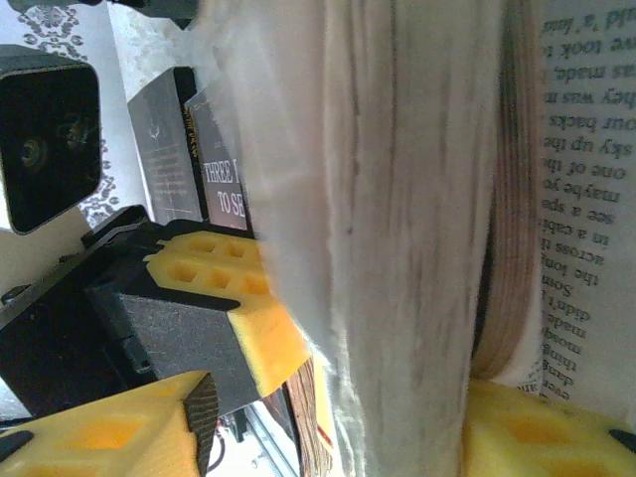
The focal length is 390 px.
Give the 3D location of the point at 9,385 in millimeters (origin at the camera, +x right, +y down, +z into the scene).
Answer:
(-76, 35, 96)

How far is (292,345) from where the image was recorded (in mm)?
121

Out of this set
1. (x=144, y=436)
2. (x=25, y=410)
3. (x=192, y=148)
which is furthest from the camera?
(x=192, y=148)

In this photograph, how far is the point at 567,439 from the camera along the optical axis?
62mm

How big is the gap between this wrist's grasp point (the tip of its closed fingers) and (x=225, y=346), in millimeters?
35

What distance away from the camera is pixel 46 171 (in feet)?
0.369

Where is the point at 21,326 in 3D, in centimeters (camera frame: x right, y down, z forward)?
(-7.8, 2.2, 10.1)

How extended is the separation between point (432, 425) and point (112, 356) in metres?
0.106

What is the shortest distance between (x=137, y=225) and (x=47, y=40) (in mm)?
567

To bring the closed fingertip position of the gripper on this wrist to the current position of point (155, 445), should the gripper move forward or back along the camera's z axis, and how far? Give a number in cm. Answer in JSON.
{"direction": "back", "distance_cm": 3.1}

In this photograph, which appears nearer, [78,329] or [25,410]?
[25,410]

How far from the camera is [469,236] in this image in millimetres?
68

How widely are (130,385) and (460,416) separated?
113 mm

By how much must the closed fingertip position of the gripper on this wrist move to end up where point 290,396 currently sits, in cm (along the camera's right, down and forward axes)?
(-1.5, 4.4, 10.9)

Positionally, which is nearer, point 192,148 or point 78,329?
point 78,329

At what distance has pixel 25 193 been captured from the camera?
0.349ft

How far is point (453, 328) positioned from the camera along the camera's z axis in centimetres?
7.0

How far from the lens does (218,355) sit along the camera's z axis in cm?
11.6

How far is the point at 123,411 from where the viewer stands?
0.071m

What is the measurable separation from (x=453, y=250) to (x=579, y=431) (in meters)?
0.035

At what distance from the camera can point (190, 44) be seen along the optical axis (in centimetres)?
26.6

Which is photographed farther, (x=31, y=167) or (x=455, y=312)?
(x=31, y=167)

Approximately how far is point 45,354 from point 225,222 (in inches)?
6.20

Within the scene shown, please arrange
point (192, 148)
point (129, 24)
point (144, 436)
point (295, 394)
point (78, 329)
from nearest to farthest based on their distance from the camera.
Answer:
point (144, 436) → point (78, 329) → point (295, 394) → point (192, 148) → point (129, 24)

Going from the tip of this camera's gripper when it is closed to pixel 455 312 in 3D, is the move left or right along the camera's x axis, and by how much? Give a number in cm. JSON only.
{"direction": "right", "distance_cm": 2.4}

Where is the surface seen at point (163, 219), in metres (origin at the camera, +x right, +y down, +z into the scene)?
(-0.152, -0.023, 0.384)

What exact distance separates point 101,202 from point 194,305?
62.2 cm
